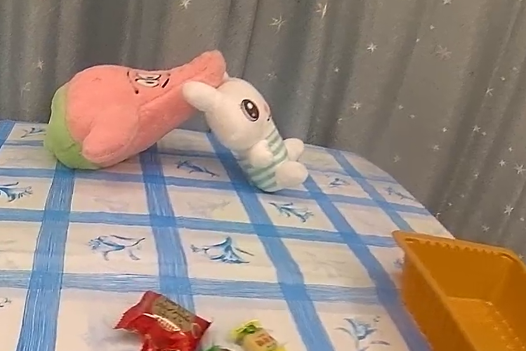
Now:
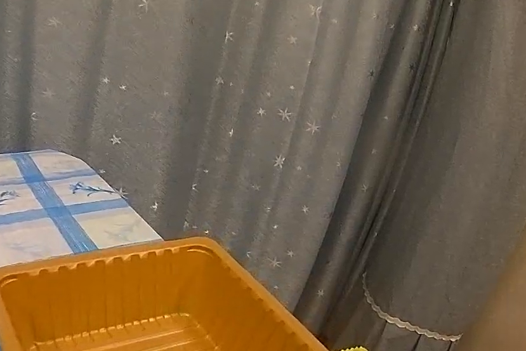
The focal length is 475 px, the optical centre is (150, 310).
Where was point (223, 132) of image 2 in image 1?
[470, 173]
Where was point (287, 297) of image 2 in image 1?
hidden
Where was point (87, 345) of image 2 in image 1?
hidden
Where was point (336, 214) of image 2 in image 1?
out of view
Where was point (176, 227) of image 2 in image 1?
hidden
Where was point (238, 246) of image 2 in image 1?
hidden
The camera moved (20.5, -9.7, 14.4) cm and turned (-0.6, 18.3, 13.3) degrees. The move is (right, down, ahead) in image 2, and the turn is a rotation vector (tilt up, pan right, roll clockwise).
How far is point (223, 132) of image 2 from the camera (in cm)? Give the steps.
Match in image 1: (470, 173)
Lens distortion: too large to triangulate
Estimated depth ≈ 100.4 cm
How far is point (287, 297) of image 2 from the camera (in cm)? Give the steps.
Match in image 1: hidden, so can't triangulate
Estimated depth ≈ 126.8 cm
